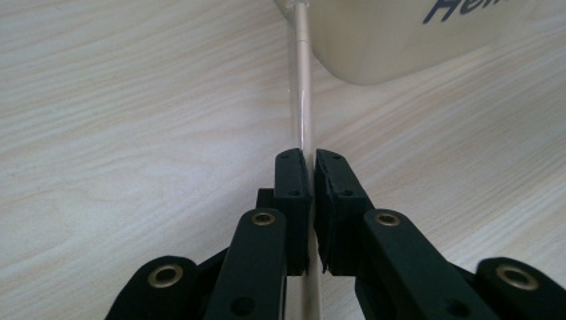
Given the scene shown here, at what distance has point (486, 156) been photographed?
16.2 centimetres

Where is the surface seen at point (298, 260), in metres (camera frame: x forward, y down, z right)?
(0.082, 0.028, 0.004)

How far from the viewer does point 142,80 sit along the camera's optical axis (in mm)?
173

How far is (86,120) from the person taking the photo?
0.16 meters

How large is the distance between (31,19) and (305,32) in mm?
188

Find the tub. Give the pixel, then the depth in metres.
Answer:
[402,40], 0.153 metres

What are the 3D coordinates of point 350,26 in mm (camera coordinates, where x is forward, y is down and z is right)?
(151, -70, 35)

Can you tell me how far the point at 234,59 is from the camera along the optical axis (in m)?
0.18

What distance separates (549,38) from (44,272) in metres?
0.34

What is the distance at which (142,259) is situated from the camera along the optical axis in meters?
0.13

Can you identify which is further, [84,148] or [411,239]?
[84,148]

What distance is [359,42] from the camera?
0.15 m

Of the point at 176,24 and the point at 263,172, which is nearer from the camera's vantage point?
the point at 263,172

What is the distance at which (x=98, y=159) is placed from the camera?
147 mm

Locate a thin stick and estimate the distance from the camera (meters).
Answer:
(303, 100), 0.125 meters

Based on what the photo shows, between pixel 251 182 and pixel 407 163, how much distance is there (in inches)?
3.32

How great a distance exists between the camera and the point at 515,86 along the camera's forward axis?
7.40 inches

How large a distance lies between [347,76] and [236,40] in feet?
0.26

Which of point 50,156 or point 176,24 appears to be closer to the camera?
point 50,156
